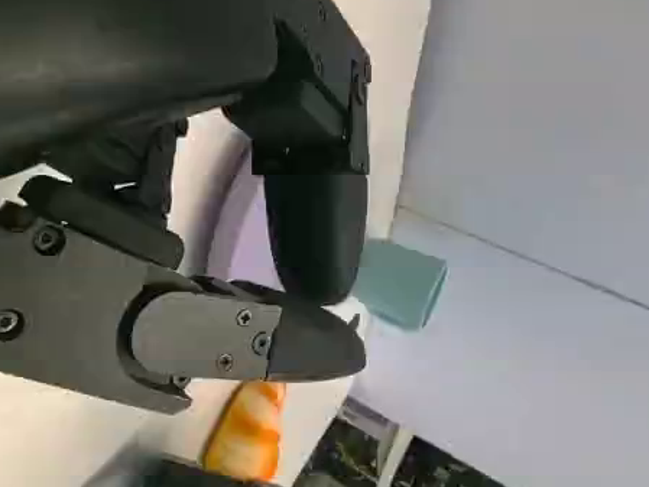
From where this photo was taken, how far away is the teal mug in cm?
The teal mug sits about 59.2 cm away.
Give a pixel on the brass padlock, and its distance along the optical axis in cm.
I don't see the brass padlock anywhere in the frame.
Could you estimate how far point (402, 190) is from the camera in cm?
About 69.4 cm from the camera.
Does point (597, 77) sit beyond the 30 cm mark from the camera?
Yes
